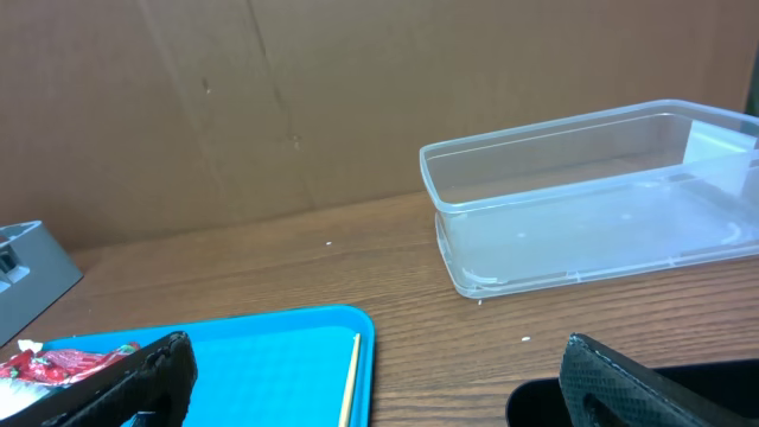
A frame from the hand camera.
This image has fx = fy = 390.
the chopstick left/right from fingers ... left by 0.018m
forward gap from the gripper tips along the approach axis to the chopstick ... 0.196m
